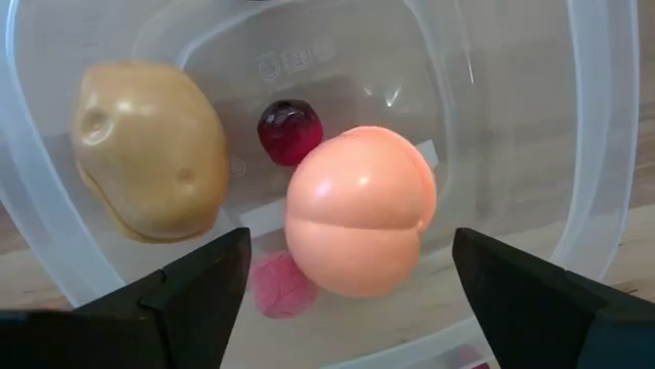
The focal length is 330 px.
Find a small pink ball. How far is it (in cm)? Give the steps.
Pixel: (285, 292)
Edges: (257, 261), (300, 313)
Size in the image = √((300 - 257)² + (313 - 261)²) = 67 px
Physical size ≈ 2.7 cm
Depth = focal length · physical size / size in the image = 330 · 2.7 / 67 = 13.3 cm
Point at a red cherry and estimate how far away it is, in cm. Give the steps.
Pixel: (290, 127)
Edges: (267, 152), (311, 107)
Size in the image = √((311 - 267)² + (152 - 107)²) = 63 px
Physical size ≈ 2.2 cm
Depth = focal length · physical size / size in the image = 330 · 2.2 / 63 = 11.5 cm
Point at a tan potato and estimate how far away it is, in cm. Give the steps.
Pixel: (148, 137)
Edges: (140, 61), (160, 242)
Size in the image = √((160 - 140)² + (242 - 61)²) = 182 px
Physical size ≈ 5.5 cm
Depth = focal length · physical size / size in the image = 330 · 5.5 / 182 = 10.0 cm
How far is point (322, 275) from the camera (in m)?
0.099
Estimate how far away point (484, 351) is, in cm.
18.2
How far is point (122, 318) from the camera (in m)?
0.049
